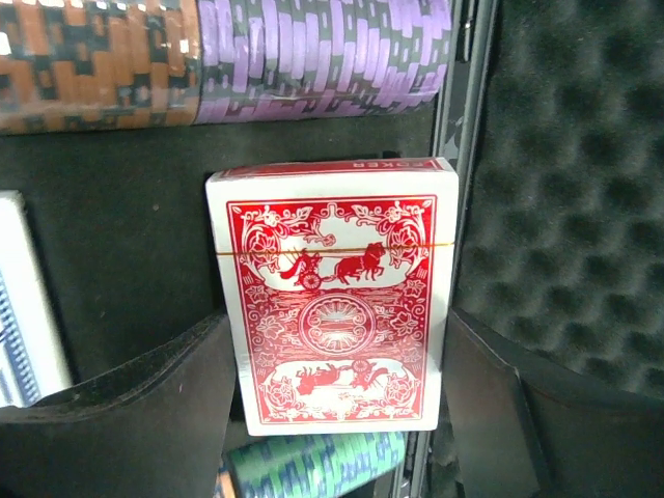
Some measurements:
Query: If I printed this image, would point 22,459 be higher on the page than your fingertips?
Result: no
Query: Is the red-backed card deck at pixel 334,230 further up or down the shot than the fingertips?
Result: up
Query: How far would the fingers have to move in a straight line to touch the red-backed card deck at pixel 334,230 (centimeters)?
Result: about 3.8 cm
